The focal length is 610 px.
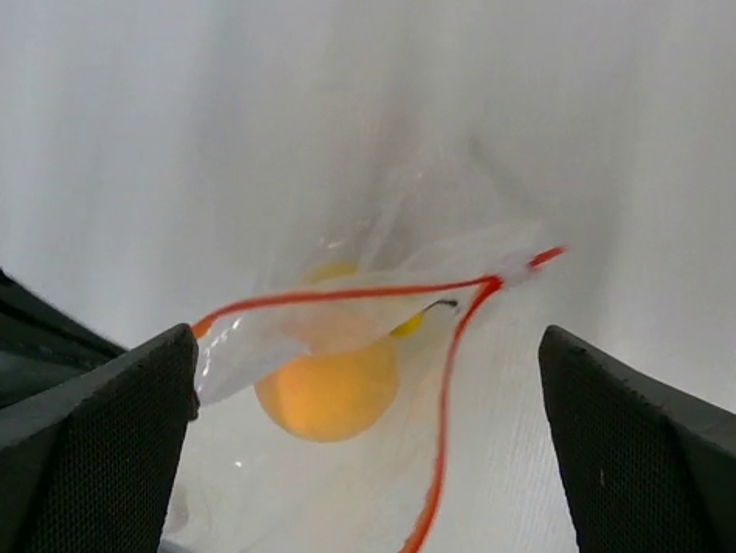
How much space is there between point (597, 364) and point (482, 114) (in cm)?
31.5

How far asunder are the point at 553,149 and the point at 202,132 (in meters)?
0.291

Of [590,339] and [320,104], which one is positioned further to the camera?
[320,104]

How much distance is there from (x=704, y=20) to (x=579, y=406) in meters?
0.324

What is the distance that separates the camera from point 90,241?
57.1 centimetres

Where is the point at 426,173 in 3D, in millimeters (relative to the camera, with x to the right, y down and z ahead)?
(40, -71, 422)

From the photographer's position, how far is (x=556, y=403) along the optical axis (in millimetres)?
136

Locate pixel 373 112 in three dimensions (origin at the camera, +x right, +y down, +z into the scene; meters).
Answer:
(0.004, -0.118, 0.443)

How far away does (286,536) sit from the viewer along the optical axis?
45.7cm

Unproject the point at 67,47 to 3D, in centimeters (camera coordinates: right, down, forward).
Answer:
(-29.8, -22.7, 60.3)

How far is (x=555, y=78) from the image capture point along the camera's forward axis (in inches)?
15.22

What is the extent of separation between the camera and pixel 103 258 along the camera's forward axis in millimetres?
562

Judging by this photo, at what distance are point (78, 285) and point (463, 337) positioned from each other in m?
0.382

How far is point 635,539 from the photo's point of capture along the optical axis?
9.5cm

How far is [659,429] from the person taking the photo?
0.093 m

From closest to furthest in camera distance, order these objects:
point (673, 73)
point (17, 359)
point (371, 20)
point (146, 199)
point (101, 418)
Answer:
1. point (101, 418)
2. point (17, 359)
3. point (673, 73)
4. point (371, 20)
5. point (146, 199)

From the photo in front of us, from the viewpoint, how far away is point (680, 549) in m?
0.081

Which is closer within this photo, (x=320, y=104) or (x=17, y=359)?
(x=17, y=359)

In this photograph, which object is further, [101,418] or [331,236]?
[331,236]

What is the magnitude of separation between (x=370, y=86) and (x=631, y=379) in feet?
1.224

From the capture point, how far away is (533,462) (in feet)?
1.240

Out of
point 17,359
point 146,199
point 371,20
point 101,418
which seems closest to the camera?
point 101,418

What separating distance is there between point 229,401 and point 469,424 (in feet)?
0.659
